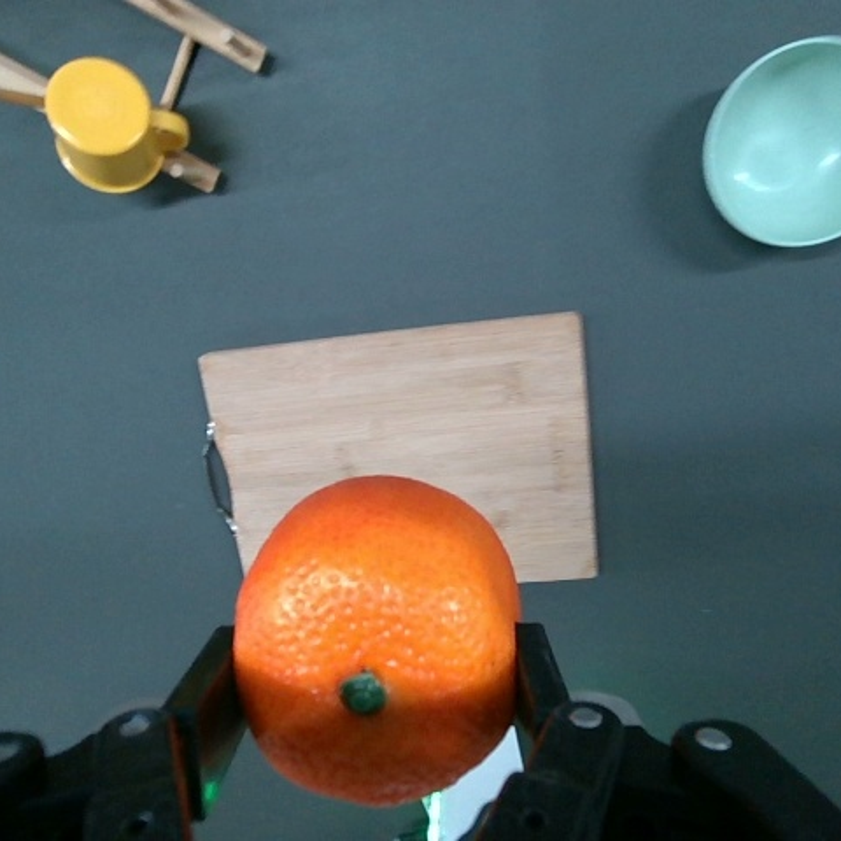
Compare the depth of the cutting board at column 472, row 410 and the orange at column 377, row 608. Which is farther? The cutting board, by depth.
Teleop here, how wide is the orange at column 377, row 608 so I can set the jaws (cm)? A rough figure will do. Just about 6 centimeters.
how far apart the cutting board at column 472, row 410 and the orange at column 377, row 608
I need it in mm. approx 455 millimeters
